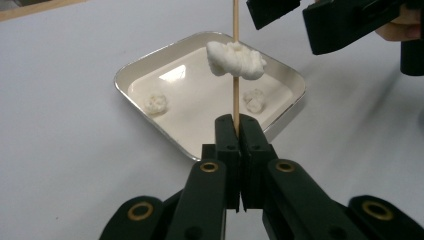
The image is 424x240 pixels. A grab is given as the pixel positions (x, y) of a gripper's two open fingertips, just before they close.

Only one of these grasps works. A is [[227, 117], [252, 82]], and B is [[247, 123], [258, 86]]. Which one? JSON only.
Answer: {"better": "B", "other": "slips"}

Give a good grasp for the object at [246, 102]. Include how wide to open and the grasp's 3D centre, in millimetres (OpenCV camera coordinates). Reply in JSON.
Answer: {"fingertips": [[242, 119], [261, 88]], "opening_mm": 51, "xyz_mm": [40, -17, 216]}

